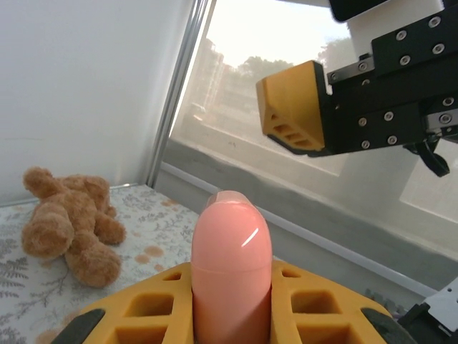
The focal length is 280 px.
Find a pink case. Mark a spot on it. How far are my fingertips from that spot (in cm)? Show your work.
Where the fingertips would meet: pixel (231, 277), depth: about 9.3 cm
Pink case: pixel (231, 251), depth: about 6.5 cm
Forward = object depth - fingertip depth = 6.5 - 9.3 = -2.8 cm
Right of the fingertips: about -0.1 cm
Down from the fingertips: about -1.7 cm
Total distance = sqrt(forward^2 + right^2 + down^2) = sqrt((-2.8)^2 + (-0.1)^2 + (-1.7)^2) = 3.3 cm
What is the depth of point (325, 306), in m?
0.070
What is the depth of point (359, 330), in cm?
5.7
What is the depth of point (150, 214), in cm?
73.8
